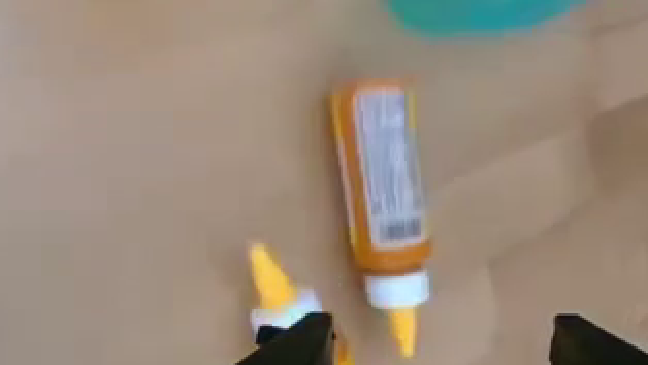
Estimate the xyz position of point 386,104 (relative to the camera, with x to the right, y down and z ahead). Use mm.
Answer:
(26, -31, 271)

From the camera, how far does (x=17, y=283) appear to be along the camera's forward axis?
23.5cm

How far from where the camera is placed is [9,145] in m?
0.234

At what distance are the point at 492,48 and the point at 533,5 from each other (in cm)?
4.2

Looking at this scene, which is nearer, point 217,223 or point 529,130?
point 217,223

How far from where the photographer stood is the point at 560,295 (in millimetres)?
382

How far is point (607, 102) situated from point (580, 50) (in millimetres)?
39

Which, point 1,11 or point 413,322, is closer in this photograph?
point 1,11

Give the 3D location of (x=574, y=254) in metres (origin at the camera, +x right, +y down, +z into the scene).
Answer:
(0.151, 0.043, 0.388)

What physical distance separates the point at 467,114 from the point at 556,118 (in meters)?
0.070

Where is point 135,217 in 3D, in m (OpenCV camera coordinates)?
(-0.069, 0.013, 0.254)

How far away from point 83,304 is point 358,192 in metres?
0.112

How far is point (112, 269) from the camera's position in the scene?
0.250 m

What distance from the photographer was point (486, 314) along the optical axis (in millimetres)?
350

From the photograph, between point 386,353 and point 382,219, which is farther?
point 386,353

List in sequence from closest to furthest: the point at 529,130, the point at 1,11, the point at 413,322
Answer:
1. the point at 1,11
2. the point at 413,322
3. the point at 529,130

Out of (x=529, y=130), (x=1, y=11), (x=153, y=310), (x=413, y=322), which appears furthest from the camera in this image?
(x=529, y=130)

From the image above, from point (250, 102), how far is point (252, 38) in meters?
0.026

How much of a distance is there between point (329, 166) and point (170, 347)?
10.1 centimetres

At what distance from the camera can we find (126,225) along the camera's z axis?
25.3 centimetres

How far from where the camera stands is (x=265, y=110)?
0.924ft

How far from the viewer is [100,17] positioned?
248 millimetres

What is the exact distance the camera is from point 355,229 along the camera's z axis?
0.282m
